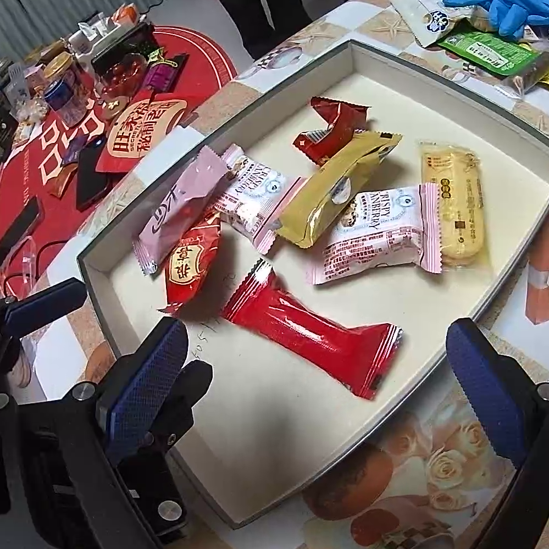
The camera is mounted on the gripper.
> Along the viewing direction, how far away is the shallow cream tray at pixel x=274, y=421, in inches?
6.3
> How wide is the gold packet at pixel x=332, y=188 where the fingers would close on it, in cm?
2.7
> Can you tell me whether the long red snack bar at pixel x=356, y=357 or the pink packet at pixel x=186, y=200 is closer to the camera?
long red snack bar
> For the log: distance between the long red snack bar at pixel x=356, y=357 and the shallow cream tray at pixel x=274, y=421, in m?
0.059
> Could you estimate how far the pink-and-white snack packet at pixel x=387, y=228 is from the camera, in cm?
17.4
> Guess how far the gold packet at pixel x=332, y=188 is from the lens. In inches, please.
7.2
